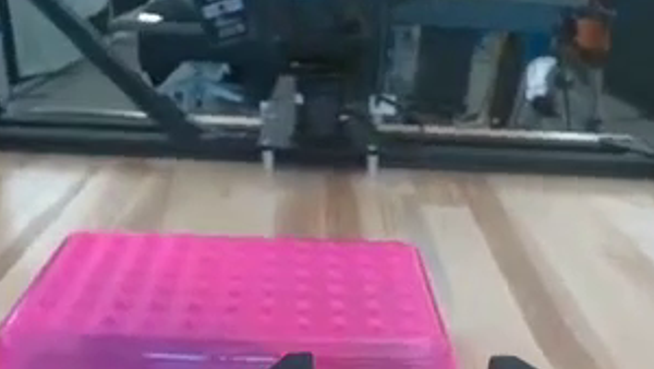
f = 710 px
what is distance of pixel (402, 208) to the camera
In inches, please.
25

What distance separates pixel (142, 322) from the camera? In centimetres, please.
31

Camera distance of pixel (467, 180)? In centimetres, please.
73

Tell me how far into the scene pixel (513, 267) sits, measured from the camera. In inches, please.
21

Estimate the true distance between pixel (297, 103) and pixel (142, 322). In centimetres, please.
45

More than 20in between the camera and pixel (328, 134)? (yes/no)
Yes.

